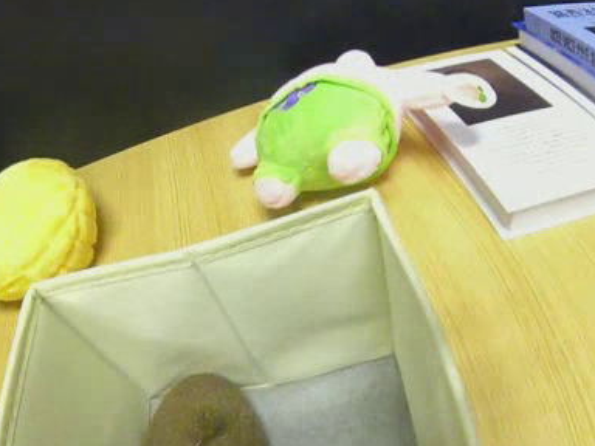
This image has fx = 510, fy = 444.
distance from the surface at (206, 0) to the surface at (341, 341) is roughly fifty-three centimetres
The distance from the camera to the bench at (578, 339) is thirty-two centimetres.
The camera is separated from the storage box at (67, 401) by twenty-three centimetres.
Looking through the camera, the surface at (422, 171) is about forty-nine centimetres away.
